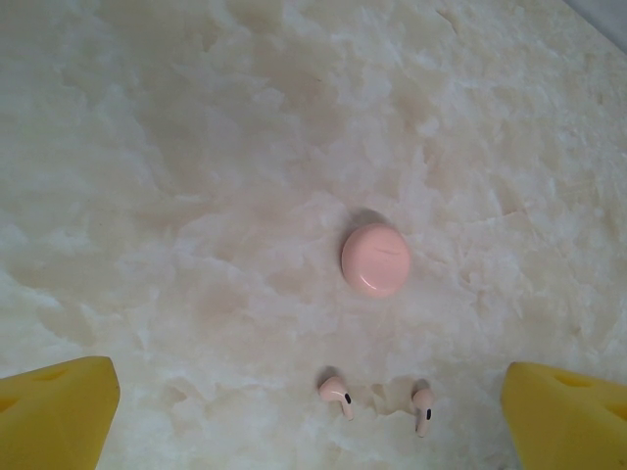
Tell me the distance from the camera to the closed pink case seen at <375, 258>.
Roughly 24.9 centimeters.
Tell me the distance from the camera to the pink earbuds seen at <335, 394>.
Roughly 23.9 centimeters.
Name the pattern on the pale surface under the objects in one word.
Marbled
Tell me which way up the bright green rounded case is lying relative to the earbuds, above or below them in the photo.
The rounded case is pink rather than green, and it is above the earbuds in the photo.
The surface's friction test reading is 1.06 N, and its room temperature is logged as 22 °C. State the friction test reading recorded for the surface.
The surface's friction test reading is 1.06 N.
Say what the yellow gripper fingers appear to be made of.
Probably plastic
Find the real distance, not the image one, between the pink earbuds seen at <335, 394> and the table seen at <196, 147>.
Roughly 17.2 centimeters.
